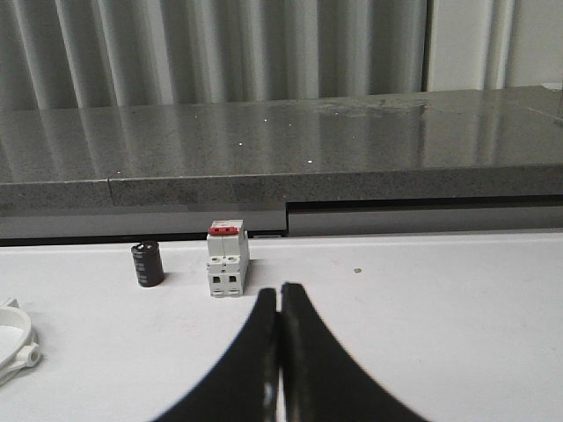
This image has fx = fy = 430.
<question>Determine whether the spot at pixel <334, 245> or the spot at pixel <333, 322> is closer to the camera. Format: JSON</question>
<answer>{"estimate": "spot at pixel <333, 322>"}</answer>
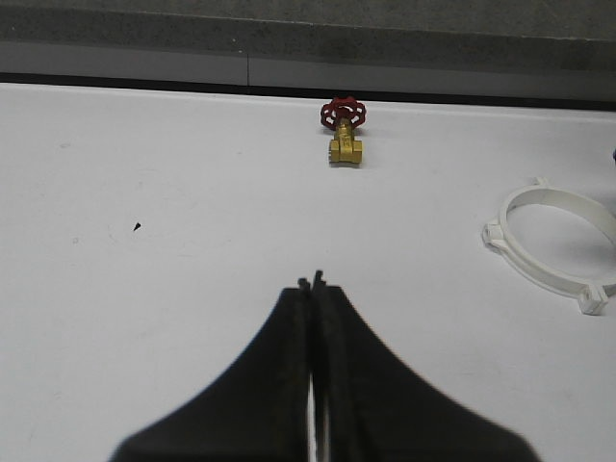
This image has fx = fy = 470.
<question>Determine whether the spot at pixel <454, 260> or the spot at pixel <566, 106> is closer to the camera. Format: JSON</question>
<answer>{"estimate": "spot at pixel <454, 260>"}</answer>
